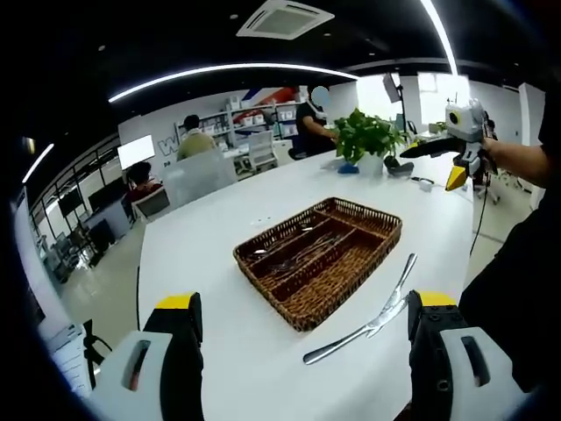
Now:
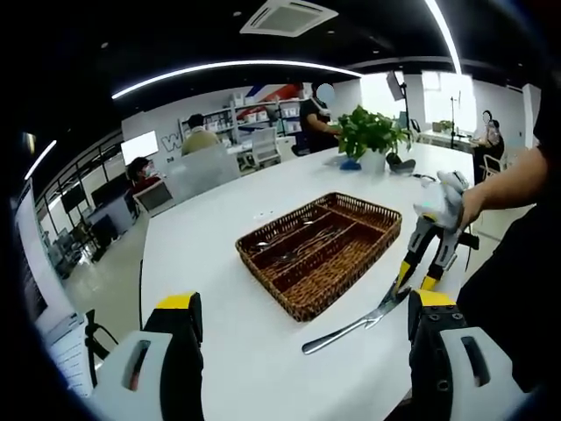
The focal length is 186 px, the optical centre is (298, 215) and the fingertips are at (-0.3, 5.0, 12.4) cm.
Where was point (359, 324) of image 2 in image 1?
[360, 333]
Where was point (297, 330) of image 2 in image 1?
[298, 340]
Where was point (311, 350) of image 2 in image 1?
[312, 360]
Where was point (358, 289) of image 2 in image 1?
[359, 297]
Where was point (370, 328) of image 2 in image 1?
[371, 336]
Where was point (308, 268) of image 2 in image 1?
[307, 277]
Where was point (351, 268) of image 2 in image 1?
[352, 277]
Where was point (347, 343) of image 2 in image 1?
[348, 352]
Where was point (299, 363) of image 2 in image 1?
[299, 373]
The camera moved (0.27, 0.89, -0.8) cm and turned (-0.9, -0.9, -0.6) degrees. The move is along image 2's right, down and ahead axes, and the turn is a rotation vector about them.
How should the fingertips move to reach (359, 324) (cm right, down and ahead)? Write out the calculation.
Same point in image 1: (360, 333)
Lens distortion: too large to triangulate
Depth by eye ~ 24.8 cm
Right of the camera ~ 9.8 cm
Down from the camera ~ 17.5 cm
From the fingertips = (right, down, depth) - fingertips = (9.8, 17.5, 24.8) - (-0.3, 5.0, 12.4) = (10.1, 12.5, 12.4) cm
Between the fingers? no
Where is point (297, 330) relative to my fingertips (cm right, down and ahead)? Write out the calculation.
Same point in image 1: (298, 340)
Lens distortion: too large to triangulate
Depth by eye ~ 26.0 cm
Right of the camera ~ -0.1 cm
Down from the camera ~ 18.6 cm
From the fingertips = (right, down, depth) - fingertips = (-0.1, 18.6, 26.0) - (-0.3, 5.0, 12.4) = (0.2, 13.6, 13.6) cm
Between the fingers? no
